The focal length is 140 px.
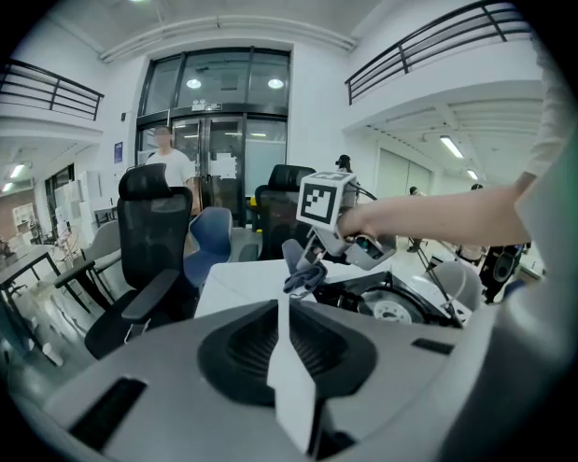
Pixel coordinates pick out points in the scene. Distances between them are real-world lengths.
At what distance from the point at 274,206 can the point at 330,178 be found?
756 millimetres

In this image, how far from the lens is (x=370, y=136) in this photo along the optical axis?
2.926m

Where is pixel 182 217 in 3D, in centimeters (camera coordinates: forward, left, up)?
(56.1, 49.7, 6.2)

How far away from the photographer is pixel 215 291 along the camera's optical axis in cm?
31.8

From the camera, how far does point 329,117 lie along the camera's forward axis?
259.2 centimetres

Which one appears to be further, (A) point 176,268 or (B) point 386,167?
(B) point 386,167

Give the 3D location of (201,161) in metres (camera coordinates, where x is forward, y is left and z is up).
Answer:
(2.480, 1.829, 1.481)

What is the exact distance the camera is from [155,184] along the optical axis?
1.602ft

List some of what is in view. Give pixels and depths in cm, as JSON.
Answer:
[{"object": "stove", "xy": [402, 305], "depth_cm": 19.7}]

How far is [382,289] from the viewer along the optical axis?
23.7 cm

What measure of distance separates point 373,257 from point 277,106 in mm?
3599

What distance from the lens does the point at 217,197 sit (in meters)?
2.864

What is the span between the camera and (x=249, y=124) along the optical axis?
2.557 m

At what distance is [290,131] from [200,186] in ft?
7.298

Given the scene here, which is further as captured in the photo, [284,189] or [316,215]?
[284,189]

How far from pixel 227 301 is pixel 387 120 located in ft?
12.934

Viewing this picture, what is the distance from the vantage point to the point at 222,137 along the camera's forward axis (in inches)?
97.91

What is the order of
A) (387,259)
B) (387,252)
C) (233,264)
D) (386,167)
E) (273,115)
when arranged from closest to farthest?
(387,252) < (233,264) < (387,259) < (273,115) < (386,167)
